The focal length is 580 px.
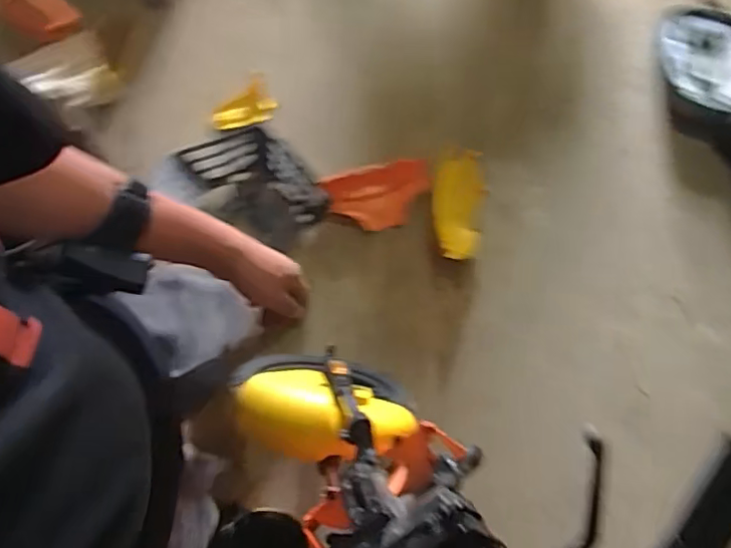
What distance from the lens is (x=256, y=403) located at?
3.579 ft

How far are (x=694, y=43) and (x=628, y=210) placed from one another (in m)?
0.559

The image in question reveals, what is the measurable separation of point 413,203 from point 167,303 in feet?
3.107

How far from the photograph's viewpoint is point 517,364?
4.762 ft

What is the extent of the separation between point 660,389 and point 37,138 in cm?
159.0

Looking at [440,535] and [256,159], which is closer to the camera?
[440,535]

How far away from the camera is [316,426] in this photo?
1.059 metres

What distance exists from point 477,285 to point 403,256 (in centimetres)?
20.7

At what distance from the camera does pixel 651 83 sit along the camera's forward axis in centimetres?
172.4

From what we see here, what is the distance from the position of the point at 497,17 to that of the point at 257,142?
0.897 m

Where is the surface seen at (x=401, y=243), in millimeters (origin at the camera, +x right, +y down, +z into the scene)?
(93, -80, 1521)

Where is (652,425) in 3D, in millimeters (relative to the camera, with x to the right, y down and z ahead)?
(755, 398, 1532)

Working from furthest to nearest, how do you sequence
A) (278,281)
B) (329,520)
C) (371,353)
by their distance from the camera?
(371,353) > (329,520) > (278,281)

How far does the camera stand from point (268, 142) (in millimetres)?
1492

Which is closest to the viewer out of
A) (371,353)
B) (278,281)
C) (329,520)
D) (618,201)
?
(278,281)

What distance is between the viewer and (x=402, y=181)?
1.514 meters

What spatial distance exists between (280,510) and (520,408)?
24.14 inches

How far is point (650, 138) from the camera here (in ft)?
5.548

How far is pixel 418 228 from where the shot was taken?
152.0cm

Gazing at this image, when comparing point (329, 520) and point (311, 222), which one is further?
point (311, 222)

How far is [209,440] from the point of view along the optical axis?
138.3cm

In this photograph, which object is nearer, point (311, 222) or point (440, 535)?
point (440, 535)

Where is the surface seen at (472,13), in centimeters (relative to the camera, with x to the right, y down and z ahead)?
(34.4, -83.9, 187.3)
